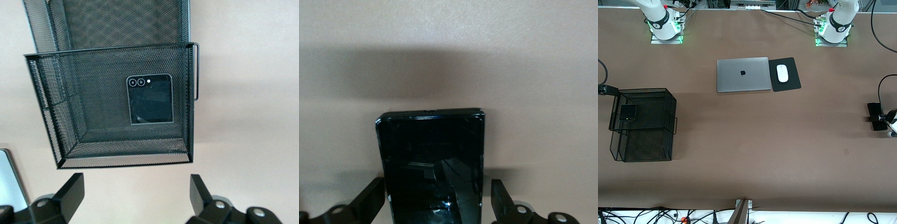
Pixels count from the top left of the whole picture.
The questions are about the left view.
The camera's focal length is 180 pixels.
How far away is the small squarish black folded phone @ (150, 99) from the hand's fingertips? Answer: Roughly 151 mm.
